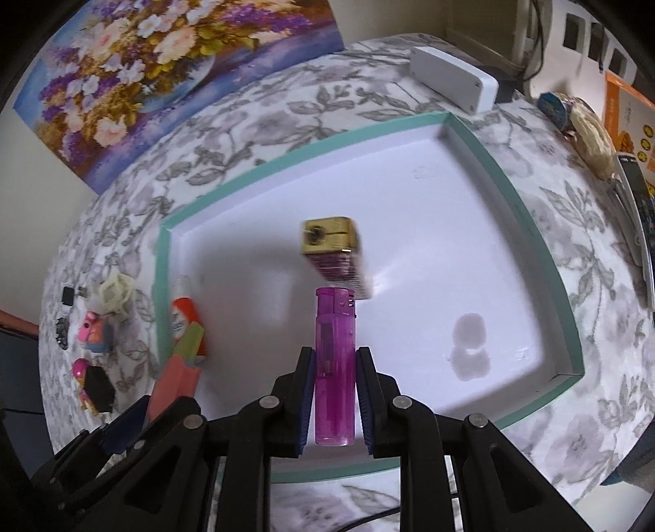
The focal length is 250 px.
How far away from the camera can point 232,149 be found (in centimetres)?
24.7

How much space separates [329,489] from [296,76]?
18.83 inches

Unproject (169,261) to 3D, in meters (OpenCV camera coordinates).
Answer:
(-0.155, -0.025, 0.202)

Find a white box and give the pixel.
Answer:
(452,82)

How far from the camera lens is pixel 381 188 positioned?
18.5cm

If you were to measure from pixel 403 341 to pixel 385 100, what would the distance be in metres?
0.250

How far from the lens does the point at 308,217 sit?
0.633 ft

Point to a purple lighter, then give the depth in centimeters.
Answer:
(334,368), 11.3 centimeters

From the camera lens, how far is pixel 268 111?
0.253 metres

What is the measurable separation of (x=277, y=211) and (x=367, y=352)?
143 mm

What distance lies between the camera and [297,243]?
189 mm

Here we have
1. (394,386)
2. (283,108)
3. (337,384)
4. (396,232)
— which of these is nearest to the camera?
(394,386)

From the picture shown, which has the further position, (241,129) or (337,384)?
(241,129)

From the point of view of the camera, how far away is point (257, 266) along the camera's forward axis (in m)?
0.192

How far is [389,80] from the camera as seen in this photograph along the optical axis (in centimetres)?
22.7

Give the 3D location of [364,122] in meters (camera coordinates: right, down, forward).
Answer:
(0.033, -0.168, 0.213)

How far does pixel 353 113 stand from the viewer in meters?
0.220

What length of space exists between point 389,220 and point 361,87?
7.79 inches

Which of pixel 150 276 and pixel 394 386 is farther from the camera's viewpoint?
pixel 150 276
